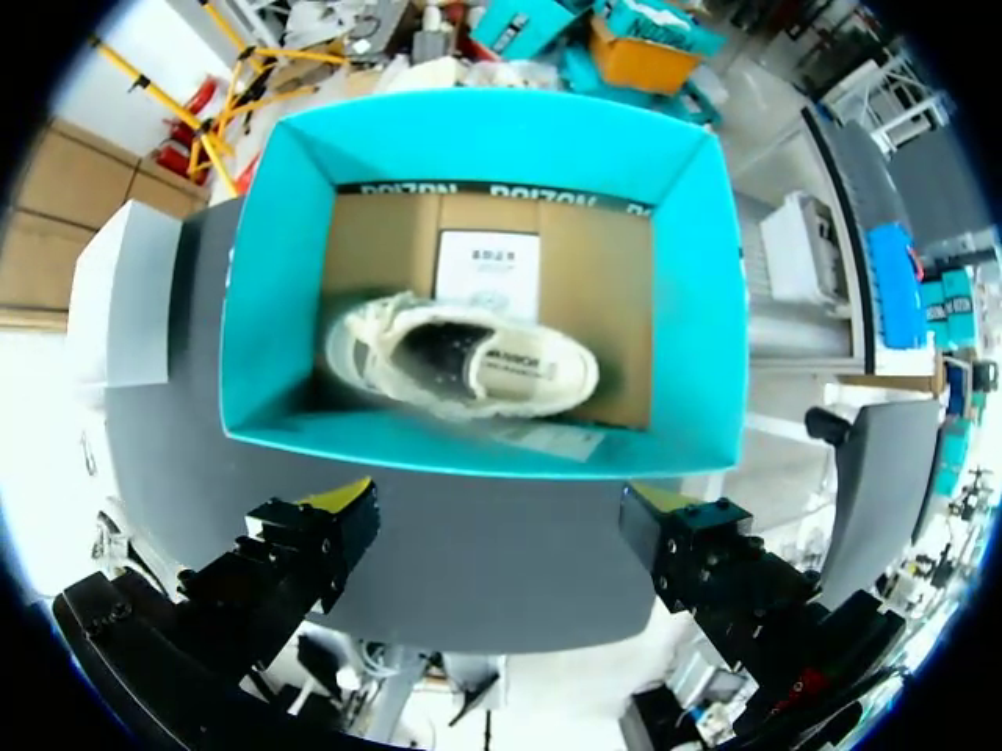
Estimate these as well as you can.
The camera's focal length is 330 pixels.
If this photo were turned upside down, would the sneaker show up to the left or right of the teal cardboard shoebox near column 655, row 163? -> right
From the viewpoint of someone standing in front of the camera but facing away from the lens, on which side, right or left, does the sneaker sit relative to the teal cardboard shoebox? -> left
